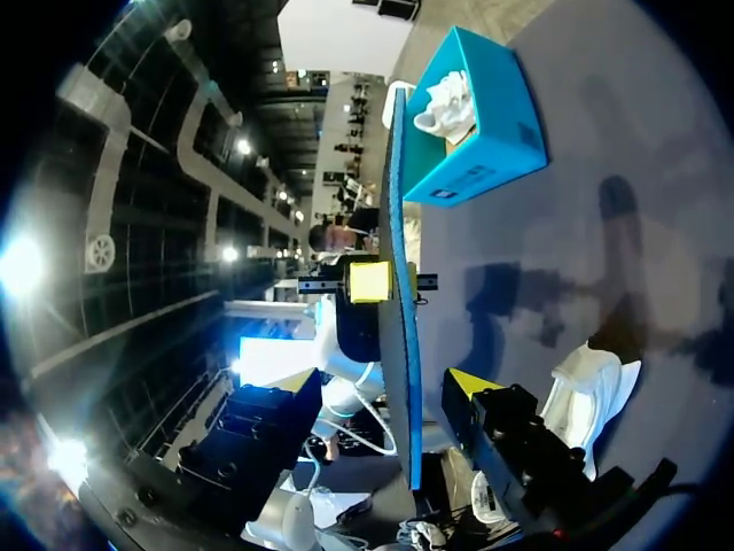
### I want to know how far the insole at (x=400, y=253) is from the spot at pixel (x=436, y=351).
About 66.2 cm.

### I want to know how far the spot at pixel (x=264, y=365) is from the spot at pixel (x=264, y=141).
About 774.9 cm.

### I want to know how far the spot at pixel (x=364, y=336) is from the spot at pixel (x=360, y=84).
About 793.5 cm.

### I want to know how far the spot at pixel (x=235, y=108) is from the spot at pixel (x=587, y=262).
About 802.3 cm.

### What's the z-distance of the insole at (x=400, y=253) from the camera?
About 11.4 cm.

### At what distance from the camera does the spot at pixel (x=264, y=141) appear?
About 636.5 cm.

